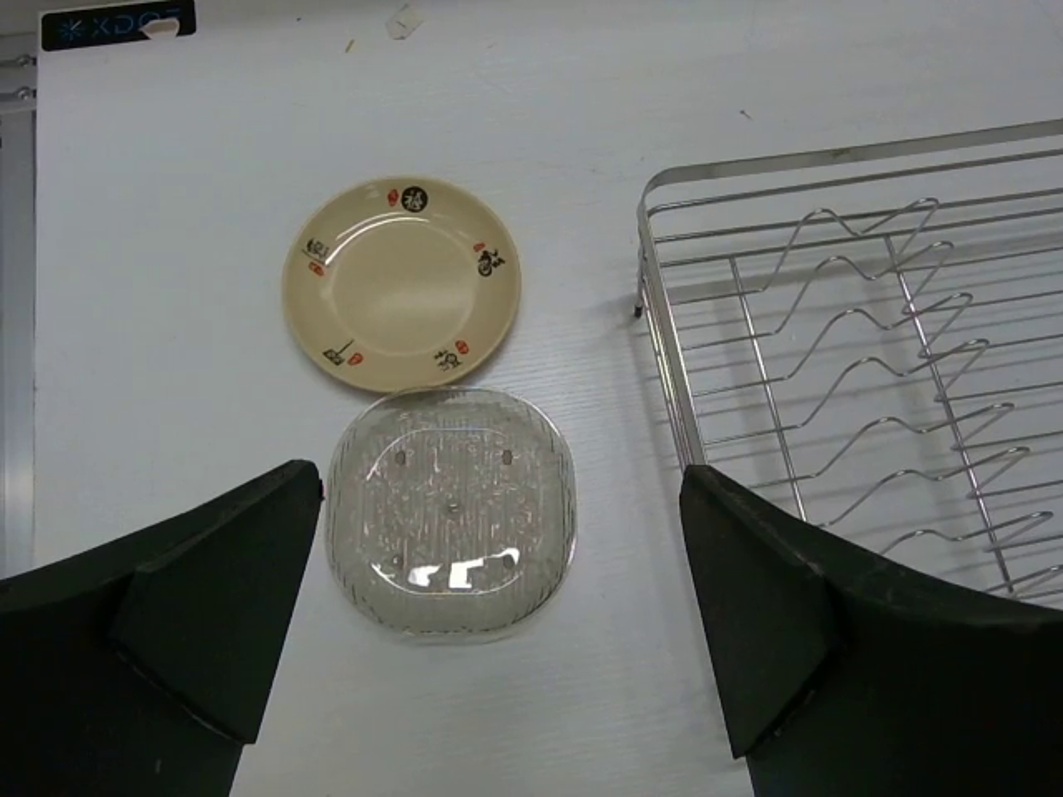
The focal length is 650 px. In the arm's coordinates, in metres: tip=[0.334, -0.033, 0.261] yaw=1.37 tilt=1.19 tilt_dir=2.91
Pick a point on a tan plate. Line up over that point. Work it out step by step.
Tan plate: at (404, 269)
Where the gripper would land: (485, 558)
Error right in the picture ≈ -0.058 m
Error up in the picture ≈ 0.187 m
Picture right, in the arm's axes = (cos(yaw), sin(yaw)) = (cos(1.37), sin(1.37)) = (0.199, 0.980)
Picture up, in the arm's axes = (-sin(yaw), cos(yaw)) = (-0.980, 0.199)
Move = error right × picture right + error up × picture up = -0.058 × (0.199, 0.980) + 0.187 × (-0.980, 0.199) = (-0.195, -0.020) m
Target = tip + move = (0.334, -0.033) + (-0.195, -0.020) = (0.139, -0.053) m
Length of the move = √((-0.195)² + (-0.020)²) = 0.196 m
Already lined up (within 0.02 m)? 0.196 ≥ 0.02, so no
